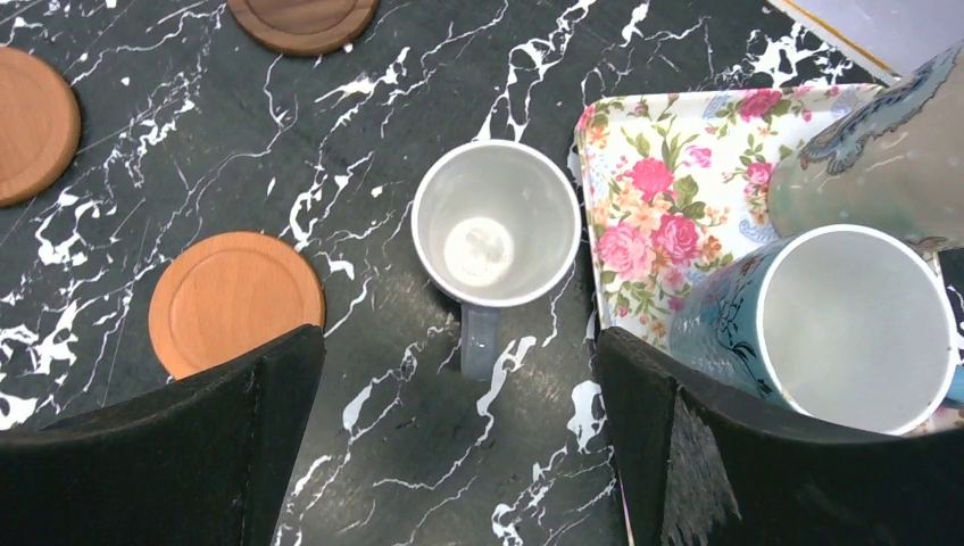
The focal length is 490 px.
Prompt: Would rotating the camera to the right push the larger paisley mug at <874, 173> further from the centre of view?
Response: No

Prompt: If a spotlight crossed the photo starting at the left edge, would it light the larger paisley mug at <874, 173> after or before lighting the centre?
Response: After

Prompt: If the camera swivels sideways, in which direction, left or right, does the wooden coaster at <239, 292> get centred before it is lost?
Response: Left

Prompt: If a printed copy of the photo were rotated by 180 degrees once, where would the floral tray at <681, 152> be, left or right?
Response: Left

